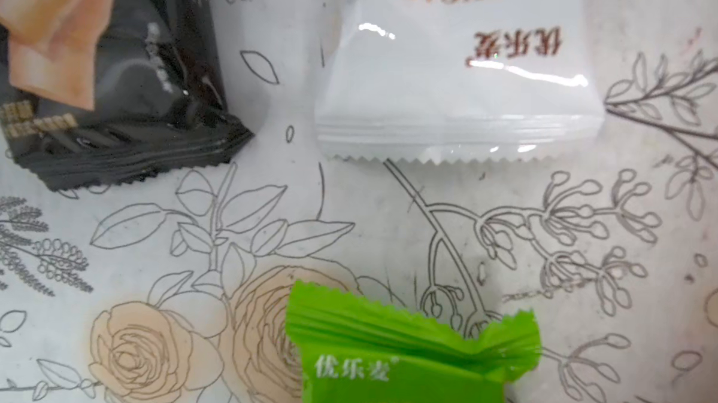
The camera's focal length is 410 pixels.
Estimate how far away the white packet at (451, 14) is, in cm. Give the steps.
True span ≈ 4.2 cm
Edges: (342, 14), (584, 14)
Span in pixels = 584 − 342 = 242 px
Distance = focal length × true span ÷ span in pixels = 410 × 4.2 ÷ 242 = 7.1 cm
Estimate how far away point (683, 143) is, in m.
0.09
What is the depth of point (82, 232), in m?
0.10
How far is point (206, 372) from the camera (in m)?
0.10
